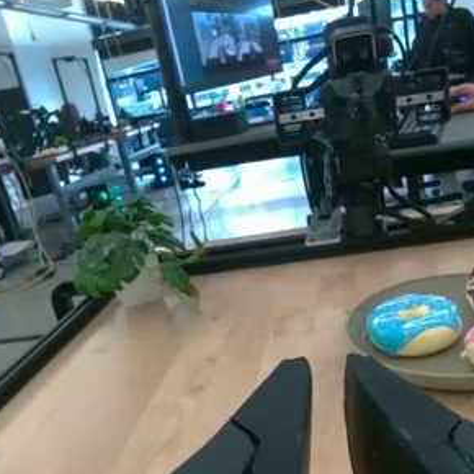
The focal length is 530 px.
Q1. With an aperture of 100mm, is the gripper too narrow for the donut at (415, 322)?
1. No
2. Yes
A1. 1.

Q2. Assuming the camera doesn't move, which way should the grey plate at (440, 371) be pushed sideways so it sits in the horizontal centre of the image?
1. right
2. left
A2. 2.

